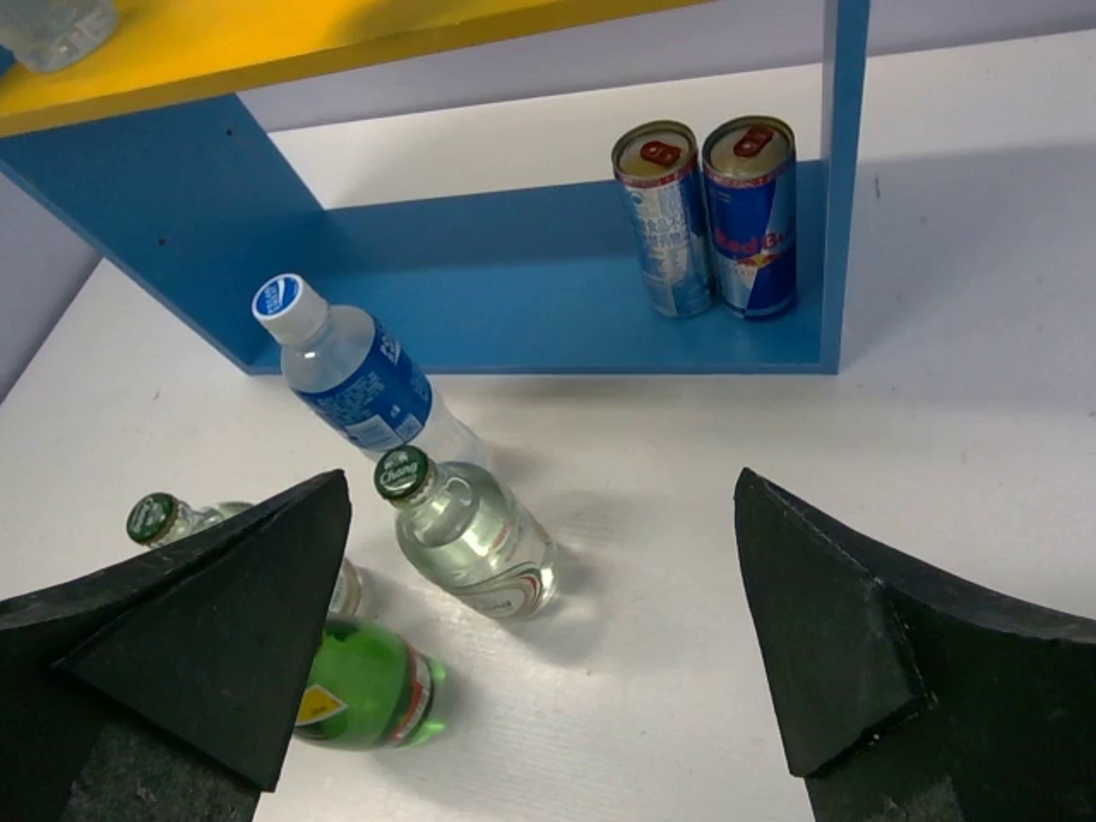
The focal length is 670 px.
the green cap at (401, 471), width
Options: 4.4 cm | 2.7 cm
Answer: 2.7 cm
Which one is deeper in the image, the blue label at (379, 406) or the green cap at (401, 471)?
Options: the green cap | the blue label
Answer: the blue label
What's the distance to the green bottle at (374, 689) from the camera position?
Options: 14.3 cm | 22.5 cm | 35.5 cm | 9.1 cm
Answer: 35.5 cm
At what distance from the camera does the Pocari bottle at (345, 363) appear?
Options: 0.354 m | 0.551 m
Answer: 0.354 m
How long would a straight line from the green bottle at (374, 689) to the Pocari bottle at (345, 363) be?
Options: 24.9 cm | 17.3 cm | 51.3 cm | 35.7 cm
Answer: 17.3 cm
